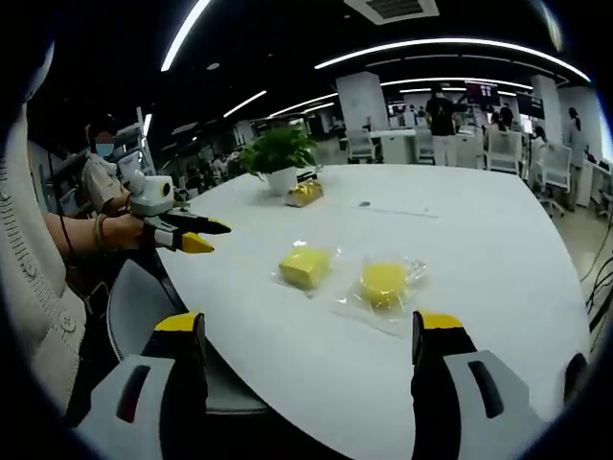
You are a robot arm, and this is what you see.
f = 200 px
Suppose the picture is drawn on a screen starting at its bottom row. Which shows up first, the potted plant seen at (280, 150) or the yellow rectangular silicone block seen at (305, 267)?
the yellow rectangular silicone block

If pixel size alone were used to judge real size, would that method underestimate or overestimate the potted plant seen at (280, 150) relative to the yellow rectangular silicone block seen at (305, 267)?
underestimate

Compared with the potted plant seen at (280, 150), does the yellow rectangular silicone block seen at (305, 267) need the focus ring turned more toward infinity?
no

